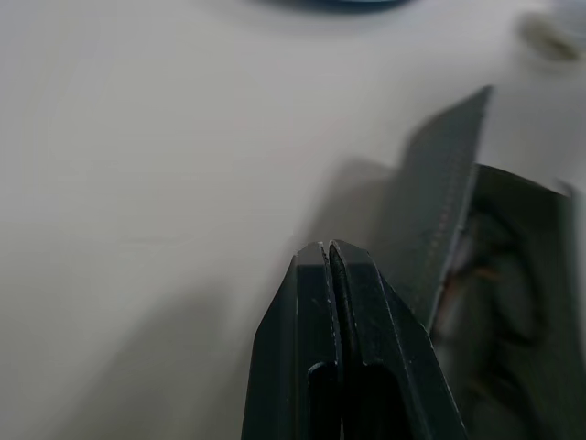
Input: Under 0.16 m from the camera, the point at (493, 395)?
Output: Yes
Input: Which object, the point at (563, 70) or the point at (571, 203), has more distance to the camera?
Output: The point at (563, 70)
Input: So how far away from us is the point at (302, 320) in this picture (meters)? Roughly is fine.
Output: 0.06 m
Input: So how far away from us is the point at (477, 235) in this picture (meters)? Roughly is fine.
Output: 0.14 m
Input: farther from camera: the point at (319, 191) or the point at (192, 324)?
Output: The point at (319, 191)
